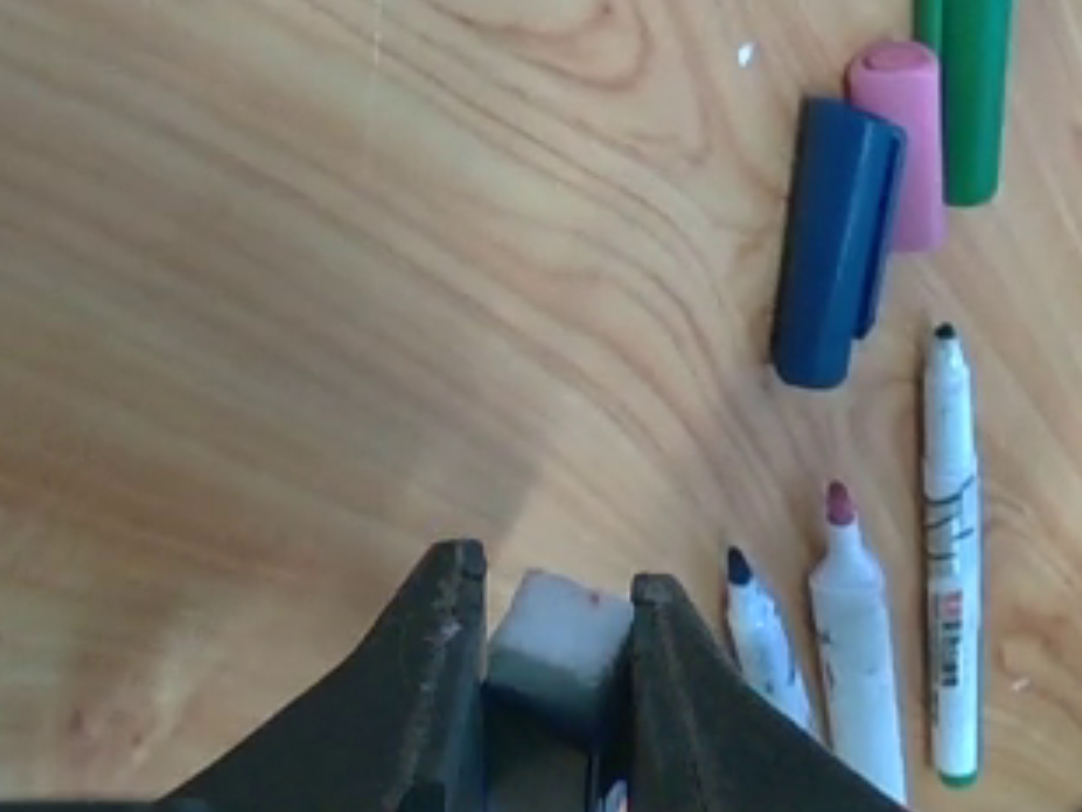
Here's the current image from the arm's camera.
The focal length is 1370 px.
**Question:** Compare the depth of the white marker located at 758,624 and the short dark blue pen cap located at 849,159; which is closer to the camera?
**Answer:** the short dark blue pen cap

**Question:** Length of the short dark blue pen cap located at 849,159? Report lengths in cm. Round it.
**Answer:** around 4 centimetres

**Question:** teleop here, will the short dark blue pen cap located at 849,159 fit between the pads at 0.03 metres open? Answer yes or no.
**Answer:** yes

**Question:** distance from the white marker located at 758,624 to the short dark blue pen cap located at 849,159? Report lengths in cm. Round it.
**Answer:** around 8 centimetres

